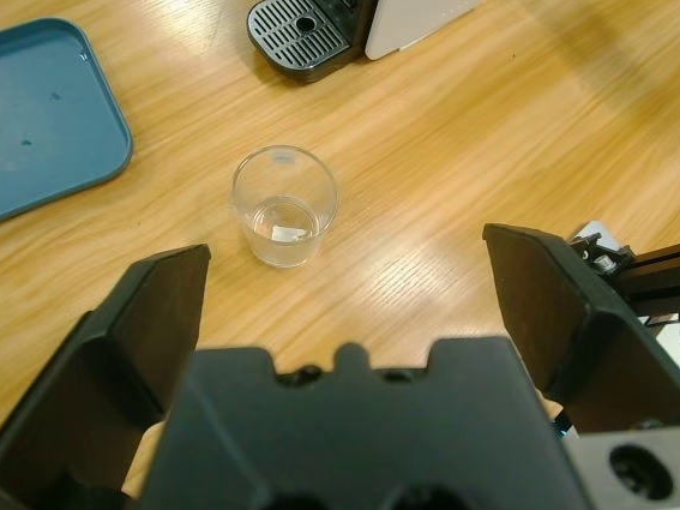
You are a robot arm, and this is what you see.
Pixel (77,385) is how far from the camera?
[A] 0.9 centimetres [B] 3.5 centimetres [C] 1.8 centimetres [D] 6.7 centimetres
D
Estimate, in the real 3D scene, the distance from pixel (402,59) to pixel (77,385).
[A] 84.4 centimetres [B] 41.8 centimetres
B
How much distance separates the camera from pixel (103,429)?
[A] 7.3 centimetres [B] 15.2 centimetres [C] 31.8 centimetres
A
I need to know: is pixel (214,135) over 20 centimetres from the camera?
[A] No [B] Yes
B
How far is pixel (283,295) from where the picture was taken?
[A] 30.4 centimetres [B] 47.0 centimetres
A
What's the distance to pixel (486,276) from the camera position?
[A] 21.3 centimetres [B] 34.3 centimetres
B
